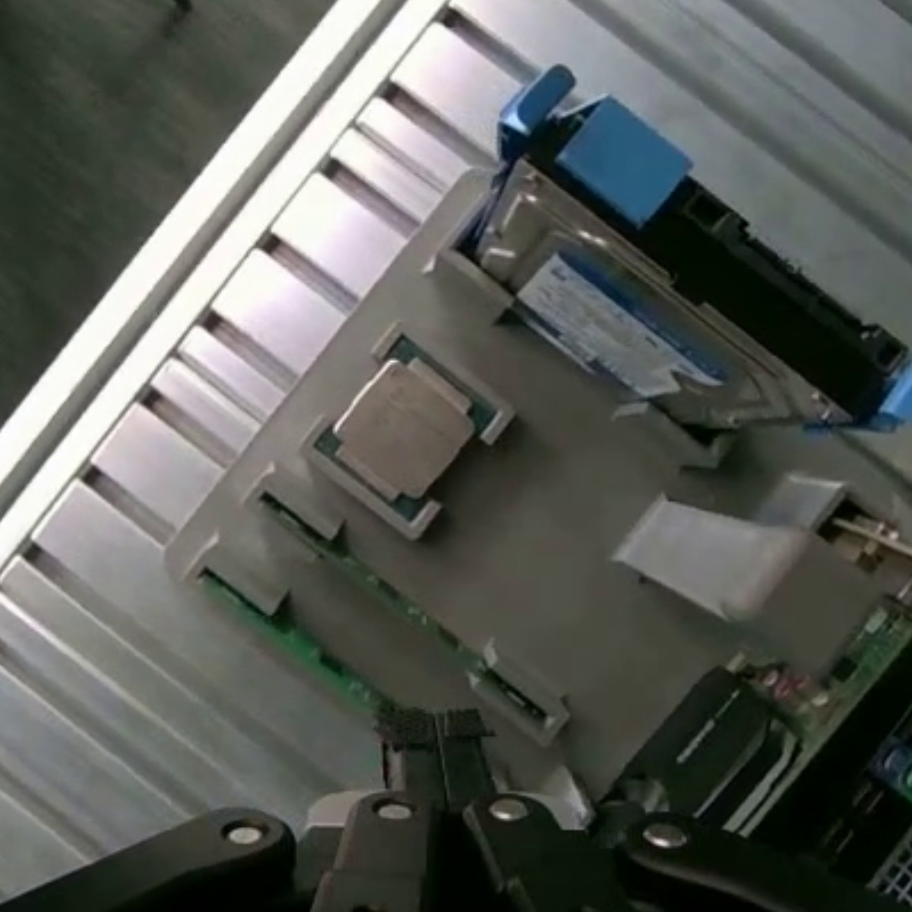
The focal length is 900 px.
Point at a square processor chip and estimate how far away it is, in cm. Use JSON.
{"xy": [402, 436], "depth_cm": 34.4}
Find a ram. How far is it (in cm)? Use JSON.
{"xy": [313, 646], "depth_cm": 34.6}
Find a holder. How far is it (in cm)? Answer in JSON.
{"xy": [527, 507], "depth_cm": 35.6}
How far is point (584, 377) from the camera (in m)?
0.358
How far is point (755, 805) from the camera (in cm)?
27.9
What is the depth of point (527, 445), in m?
0.357
